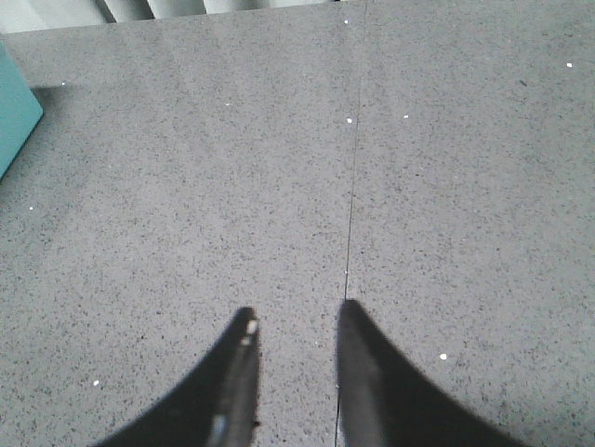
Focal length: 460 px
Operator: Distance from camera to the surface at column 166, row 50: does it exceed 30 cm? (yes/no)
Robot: yes
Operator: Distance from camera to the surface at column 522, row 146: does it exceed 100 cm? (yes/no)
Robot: no
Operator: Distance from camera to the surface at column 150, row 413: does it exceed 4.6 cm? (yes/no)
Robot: yes
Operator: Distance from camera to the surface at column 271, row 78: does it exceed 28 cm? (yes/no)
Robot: yes
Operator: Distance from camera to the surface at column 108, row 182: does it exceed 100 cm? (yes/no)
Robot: no
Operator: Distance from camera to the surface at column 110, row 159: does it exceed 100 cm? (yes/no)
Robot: no
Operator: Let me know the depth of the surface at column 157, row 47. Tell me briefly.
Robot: Its depth is about 64 cm.
